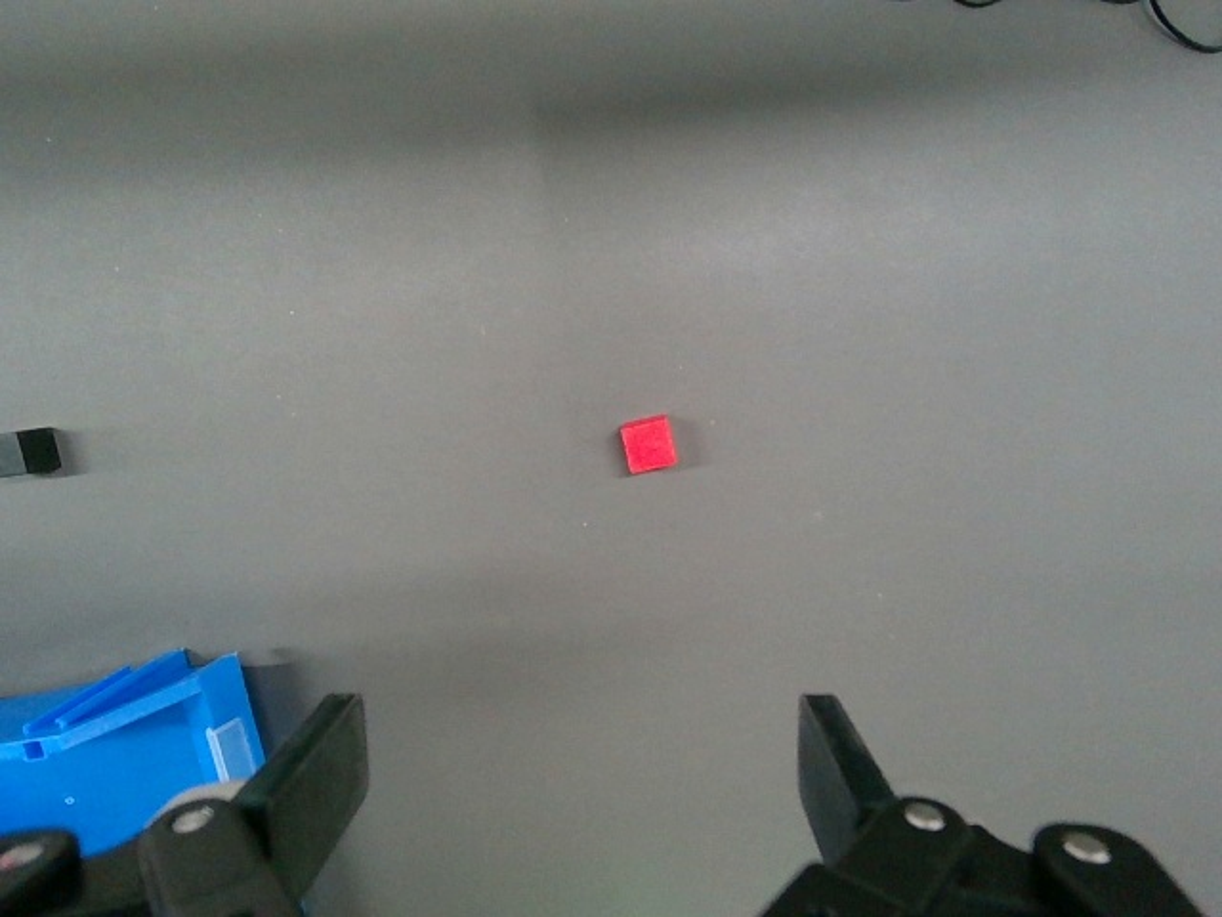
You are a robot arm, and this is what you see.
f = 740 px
Input: Would pushing the red cube near (650, 446) toward the black cube near (31, 451) send it rightward in this image?
Output: No
Input: When the black cube near (31, 451) is pulled away from the red cube near (650, 446), which side of the black cube near (31, 451) goes first, right or left?
Output: Left
